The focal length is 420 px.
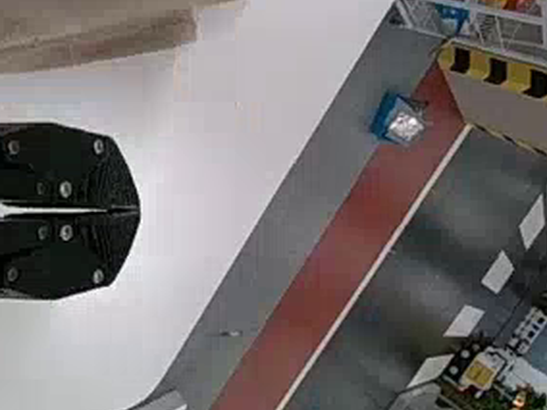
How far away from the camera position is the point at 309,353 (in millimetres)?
2873

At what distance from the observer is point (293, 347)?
2661 mm

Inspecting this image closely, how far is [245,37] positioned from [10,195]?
0.828 ft

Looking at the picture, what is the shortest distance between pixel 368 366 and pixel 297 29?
417.9 centimetres

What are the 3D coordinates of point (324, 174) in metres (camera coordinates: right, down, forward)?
(0.237, -0.143, 1.945)

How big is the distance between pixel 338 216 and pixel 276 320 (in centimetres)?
67.5

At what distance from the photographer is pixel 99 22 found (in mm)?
262

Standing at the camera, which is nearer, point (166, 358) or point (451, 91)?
point (166, 358)

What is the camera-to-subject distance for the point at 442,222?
342.9 centimetres

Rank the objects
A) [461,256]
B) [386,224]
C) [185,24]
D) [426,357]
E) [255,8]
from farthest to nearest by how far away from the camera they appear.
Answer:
[426,357], [461,256], [386,224], [255,8], [185,24]

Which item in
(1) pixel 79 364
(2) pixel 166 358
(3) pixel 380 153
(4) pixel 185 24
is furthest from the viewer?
(3) pixel 380 153

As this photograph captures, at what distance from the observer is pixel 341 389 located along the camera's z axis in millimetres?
3786

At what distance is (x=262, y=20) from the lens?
1.127 feet

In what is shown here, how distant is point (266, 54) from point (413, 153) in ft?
7.385

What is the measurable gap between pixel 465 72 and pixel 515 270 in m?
6.513

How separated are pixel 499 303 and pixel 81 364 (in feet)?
29.235

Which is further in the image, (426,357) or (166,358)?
(426,357)

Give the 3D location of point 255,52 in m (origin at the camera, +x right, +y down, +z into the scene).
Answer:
(-0.015, -0.129, 0.354)

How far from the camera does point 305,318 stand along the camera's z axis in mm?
2576

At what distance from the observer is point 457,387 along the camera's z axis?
24.226 feet

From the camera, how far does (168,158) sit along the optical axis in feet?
1.141

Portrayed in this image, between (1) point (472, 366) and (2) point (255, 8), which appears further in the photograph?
(1) point (472, 366)

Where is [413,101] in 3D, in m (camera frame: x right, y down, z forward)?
(0.678, -0.506, 2.020)
